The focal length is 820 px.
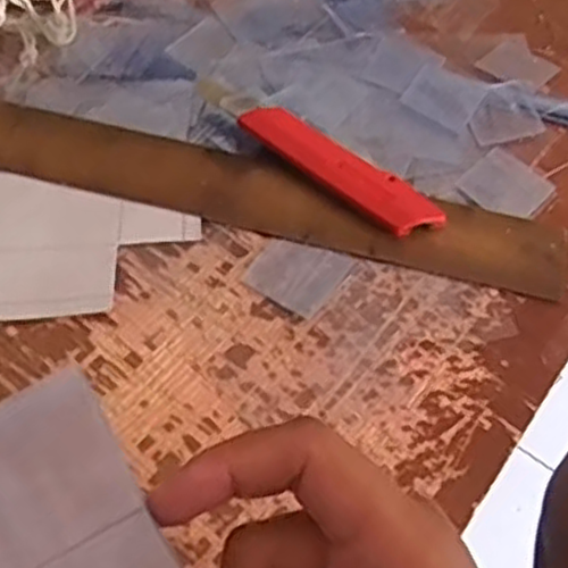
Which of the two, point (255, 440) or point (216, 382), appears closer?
point (255, 440)

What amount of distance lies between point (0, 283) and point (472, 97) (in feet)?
1.024

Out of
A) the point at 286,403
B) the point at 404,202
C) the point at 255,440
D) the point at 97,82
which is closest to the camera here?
the point at 255,440

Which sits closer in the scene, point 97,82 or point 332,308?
point 332,308

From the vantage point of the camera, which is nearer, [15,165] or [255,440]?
[255,440]

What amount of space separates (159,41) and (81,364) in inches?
9.34

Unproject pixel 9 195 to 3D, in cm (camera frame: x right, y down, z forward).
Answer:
(-15.7, -5.2, 48.7)

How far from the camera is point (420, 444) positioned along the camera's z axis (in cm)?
41.2

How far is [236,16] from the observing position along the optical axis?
561 millimetres

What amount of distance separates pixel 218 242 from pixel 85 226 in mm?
75

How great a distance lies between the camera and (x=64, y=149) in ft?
1.636

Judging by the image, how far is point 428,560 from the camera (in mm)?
241

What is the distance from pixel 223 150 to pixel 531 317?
20.9cm

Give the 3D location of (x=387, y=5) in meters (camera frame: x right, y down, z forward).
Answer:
(0.076, -0.205, 0.580)

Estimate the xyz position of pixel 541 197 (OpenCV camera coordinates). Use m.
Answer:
(0.161, -0.054, 0.496)

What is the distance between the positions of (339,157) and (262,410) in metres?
0.154

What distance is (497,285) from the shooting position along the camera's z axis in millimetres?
462

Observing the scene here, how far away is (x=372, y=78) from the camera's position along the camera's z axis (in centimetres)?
53.3

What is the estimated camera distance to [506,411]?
1.385ft

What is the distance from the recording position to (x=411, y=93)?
525 millimetres

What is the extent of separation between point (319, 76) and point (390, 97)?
0.049m

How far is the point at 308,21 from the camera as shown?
565 mm

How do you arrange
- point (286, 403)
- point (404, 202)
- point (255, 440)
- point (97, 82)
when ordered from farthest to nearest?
1. point (97, 82)
2. point (404, 202)
3. point (286, 403)
4. point (255, 440)
